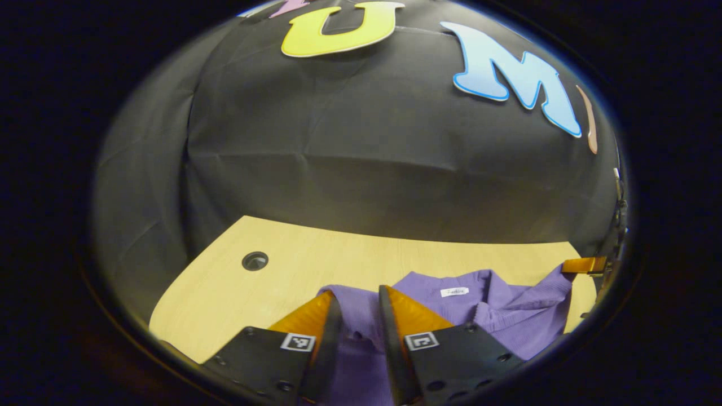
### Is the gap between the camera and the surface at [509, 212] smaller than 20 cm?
No.

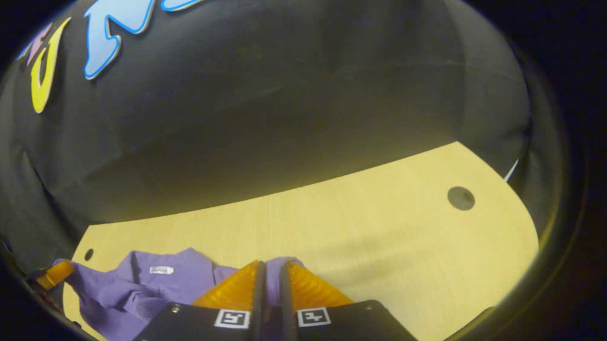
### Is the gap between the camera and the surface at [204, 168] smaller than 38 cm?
Yes.

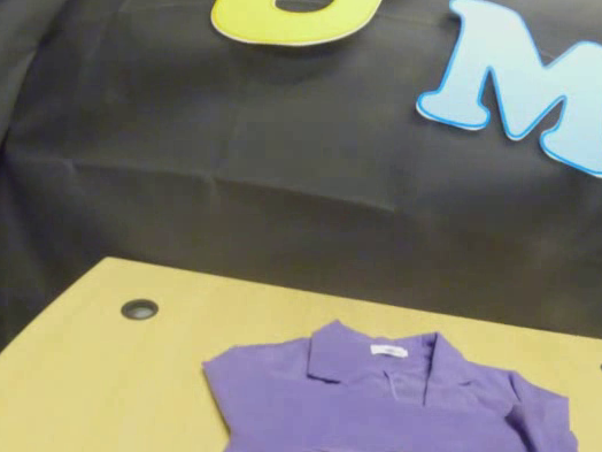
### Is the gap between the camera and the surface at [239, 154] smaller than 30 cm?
No.

